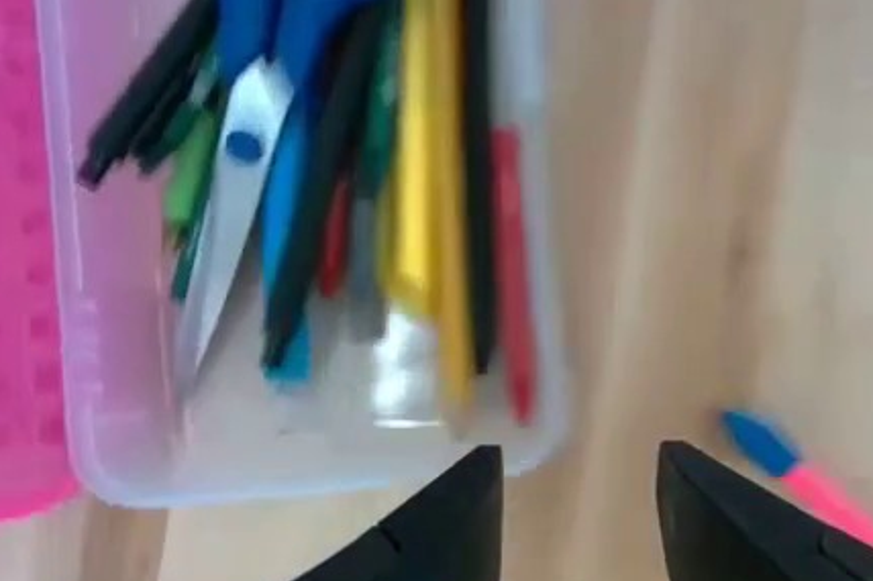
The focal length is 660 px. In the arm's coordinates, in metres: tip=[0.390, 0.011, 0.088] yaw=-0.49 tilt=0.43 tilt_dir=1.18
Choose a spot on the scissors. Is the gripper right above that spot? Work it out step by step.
Scissors: pixel (278, 25)
Going straight down, the gripper lands at: (572, 448)
Error right in the picture ≈ -0.079 m
Error up in the picture ≈ 0.116 m
Picture right, in the arm's axes = (cos(yaw), sin(yaw)) = (cos(-0.49), sin(-0.49)) = (0.882, -0.471)
Picture up, in the arm's axes = (-sin(yaw), cos(yaw)) = (0.471, 0.882)
Move = error right × picture right + error up × picture up = -0.079 × (0.882, -0.471) + 0.116 × (0.471, 0.882) = (-0.015, 0.140) m
Target = tip + move = (0.390, 0.011) + (-0.015, 0.140) = (0.375, 0.151) m
Length of the move = √((-0.015)² + 0.140²) = 0.141 m
Lined up (within 0.02 m)? 0.141 ≥ 0.02, so no
